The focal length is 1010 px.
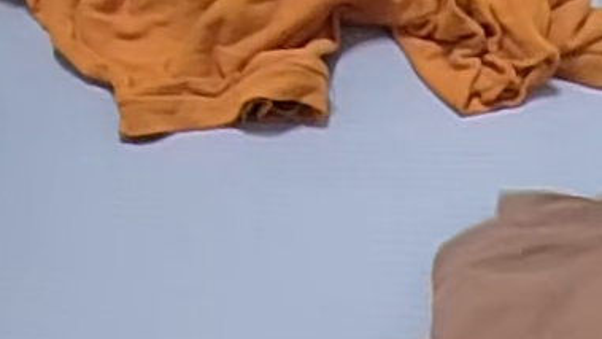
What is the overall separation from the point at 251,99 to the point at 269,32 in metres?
0.049

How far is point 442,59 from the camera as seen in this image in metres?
0.611

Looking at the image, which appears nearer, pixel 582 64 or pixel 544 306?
pixel 544 306

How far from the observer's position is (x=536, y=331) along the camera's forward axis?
42.8cm

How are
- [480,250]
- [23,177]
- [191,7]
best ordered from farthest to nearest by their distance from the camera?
[191,7], [23,177], [480,250]

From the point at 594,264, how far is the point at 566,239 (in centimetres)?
2.6

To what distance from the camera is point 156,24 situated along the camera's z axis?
648 mm

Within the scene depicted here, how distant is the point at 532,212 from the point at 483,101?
0.109 meters

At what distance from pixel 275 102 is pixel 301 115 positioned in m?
0.017

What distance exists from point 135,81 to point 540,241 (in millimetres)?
260

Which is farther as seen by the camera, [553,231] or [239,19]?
[239,19]

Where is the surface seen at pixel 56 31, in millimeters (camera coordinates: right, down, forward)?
(-157, -89, 651)

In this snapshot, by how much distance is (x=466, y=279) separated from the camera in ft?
1.504

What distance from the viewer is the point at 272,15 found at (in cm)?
60.3

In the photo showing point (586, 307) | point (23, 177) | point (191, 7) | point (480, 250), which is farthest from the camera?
point (191, 7)

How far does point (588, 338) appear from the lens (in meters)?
0.404

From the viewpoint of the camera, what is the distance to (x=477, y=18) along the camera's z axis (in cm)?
58.7

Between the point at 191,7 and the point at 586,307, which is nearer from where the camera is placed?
the point at 586,307

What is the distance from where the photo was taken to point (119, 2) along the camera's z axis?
658 mm

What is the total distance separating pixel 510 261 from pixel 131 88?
25.3cm

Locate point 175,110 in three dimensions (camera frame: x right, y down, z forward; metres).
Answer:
(-0.073, -0.034, 0.591)

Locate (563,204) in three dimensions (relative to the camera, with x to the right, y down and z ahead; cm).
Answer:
(12.9, 1.7, 49.3)

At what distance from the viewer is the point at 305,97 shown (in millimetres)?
577
